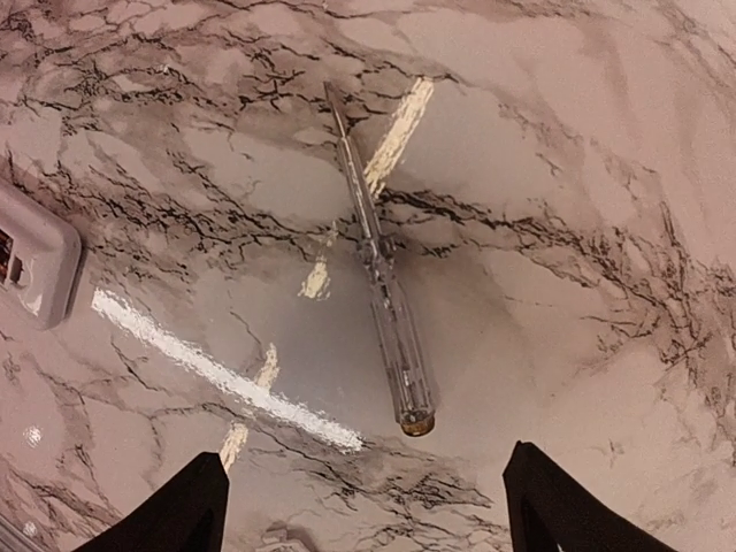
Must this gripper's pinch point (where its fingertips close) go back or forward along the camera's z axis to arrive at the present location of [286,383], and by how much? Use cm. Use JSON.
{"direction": "forward", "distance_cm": 5.3}

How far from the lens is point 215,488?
8.4 centimetres

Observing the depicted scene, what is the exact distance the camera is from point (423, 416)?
13.7 centimetres

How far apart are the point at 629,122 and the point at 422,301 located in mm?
118

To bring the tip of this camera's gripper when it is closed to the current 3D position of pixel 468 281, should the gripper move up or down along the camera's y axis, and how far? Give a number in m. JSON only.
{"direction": "up", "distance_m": 0.048}

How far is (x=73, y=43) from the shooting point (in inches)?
5.09

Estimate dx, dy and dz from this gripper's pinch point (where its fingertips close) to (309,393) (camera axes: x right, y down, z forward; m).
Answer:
(-0.021, -0.005, 0.054)

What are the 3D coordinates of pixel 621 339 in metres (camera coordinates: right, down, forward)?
(0.114, 0.029, 0.144)

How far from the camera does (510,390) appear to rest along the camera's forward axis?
5.79 inches

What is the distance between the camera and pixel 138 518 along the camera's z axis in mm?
58

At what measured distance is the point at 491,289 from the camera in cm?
14.2

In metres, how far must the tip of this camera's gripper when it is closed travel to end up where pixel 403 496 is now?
0.078

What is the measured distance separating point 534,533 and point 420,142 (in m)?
0.127

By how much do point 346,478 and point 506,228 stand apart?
0.120 meters

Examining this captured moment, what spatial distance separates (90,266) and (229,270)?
6.6cm

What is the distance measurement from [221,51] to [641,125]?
176mm

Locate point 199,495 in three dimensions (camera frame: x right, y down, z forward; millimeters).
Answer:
(-36, 50, 75)

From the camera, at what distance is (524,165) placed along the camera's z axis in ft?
0.445

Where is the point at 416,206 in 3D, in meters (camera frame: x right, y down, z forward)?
(0.021, -0.024, 0.138)

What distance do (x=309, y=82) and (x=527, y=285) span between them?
111 mm

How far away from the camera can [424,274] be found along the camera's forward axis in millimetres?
141

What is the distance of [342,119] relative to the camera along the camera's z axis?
0.441 ft
